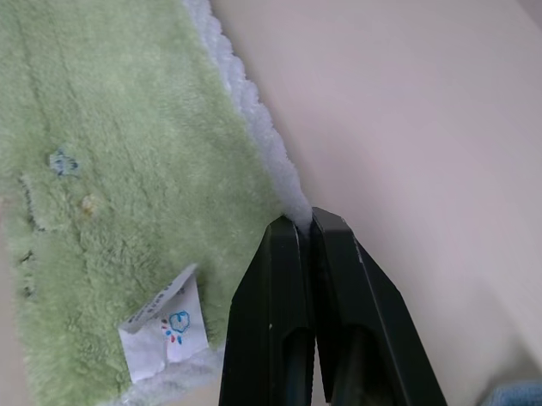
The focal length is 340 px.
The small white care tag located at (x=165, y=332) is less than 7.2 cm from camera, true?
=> no
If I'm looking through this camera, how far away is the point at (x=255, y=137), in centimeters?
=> Roughly 11.4 cm.
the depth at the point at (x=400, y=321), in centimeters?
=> Somewhere near 6.1 cm.
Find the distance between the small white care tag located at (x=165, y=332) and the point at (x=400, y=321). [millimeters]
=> It's about 73 mm.
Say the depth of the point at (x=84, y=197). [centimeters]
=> Estimated at 11.8 cm.
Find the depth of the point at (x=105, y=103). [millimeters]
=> The camera is 128 mm from the point at (x=105, y=103).
